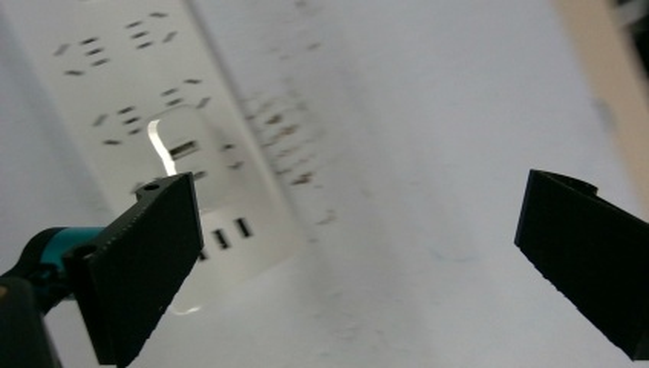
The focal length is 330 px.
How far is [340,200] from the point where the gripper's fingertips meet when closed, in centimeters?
12.7

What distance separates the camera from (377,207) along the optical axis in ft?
0.805

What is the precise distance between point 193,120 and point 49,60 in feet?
0.253

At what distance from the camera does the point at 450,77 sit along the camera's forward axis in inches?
10.35

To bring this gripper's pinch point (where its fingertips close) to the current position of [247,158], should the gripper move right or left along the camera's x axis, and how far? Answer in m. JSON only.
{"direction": "left", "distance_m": 0.055}

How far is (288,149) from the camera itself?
0.762 feet

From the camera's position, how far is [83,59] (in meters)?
0.178

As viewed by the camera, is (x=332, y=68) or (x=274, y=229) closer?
(x=274, y=229)

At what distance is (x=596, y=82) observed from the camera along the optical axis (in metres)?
0.295

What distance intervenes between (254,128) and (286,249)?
0.280ft

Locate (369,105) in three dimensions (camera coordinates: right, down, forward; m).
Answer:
(0.034, -0.058, 0.247)

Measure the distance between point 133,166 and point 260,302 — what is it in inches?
4.62

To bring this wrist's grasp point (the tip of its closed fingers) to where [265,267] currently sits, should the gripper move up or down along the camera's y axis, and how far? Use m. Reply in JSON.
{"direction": "down", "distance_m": 0.043}

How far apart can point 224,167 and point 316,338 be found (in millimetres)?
134

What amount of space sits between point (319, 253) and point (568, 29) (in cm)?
29.1

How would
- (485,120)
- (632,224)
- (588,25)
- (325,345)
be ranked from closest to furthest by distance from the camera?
(632,224)
(325,345)
(485,120)
(588,25)

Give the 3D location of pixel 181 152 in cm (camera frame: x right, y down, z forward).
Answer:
(-8.2, -1.8, 19.0)

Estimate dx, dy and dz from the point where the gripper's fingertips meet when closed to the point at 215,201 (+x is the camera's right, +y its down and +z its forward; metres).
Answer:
(-0.072, 0.004, 0.081)

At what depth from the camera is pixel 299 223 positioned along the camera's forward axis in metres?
0.232

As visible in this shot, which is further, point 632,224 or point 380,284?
point 380,284

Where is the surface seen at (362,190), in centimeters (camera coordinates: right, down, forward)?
(2.8, 0.5, 24.3)

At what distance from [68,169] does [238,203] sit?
10.7 centimetres

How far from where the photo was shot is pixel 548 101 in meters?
0.283

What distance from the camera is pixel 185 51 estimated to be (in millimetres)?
191

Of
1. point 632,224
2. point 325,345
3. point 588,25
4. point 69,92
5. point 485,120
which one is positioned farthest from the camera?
point 588,25

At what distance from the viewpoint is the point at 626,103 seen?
11.89 inches

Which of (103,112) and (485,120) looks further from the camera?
(485,120)
